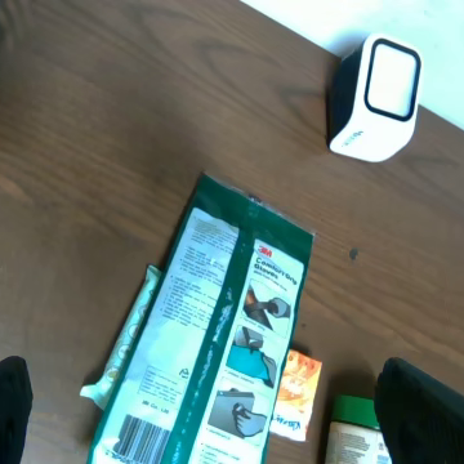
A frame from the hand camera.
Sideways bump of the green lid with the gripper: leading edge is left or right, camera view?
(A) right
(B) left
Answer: A
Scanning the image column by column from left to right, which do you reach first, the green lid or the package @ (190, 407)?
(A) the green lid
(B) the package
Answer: B
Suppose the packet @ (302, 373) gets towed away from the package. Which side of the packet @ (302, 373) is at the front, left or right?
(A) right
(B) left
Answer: A
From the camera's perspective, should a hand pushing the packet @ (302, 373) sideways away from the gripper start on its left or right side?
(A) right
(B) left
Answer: B
